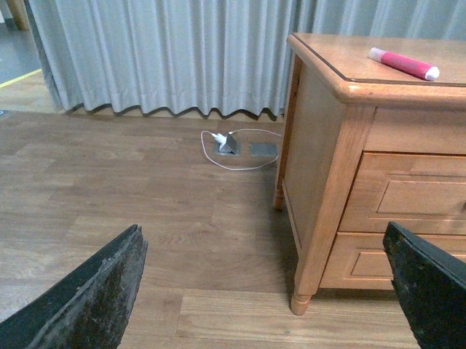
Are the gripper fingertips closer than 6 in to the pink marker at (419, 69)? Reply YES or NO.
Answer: NO
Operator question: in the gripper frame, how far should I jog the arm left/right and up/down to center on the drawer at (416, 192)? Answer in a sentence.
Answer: The in-plane displacement from the gripper axis to the drawer at (416, 192) amounts to 271 mm right and 167 mm down.
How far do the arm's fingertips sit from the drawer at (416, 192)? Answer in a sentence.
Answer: Measured at the fingertips, my distance to the drawer at (416, 192) is 431 mm.
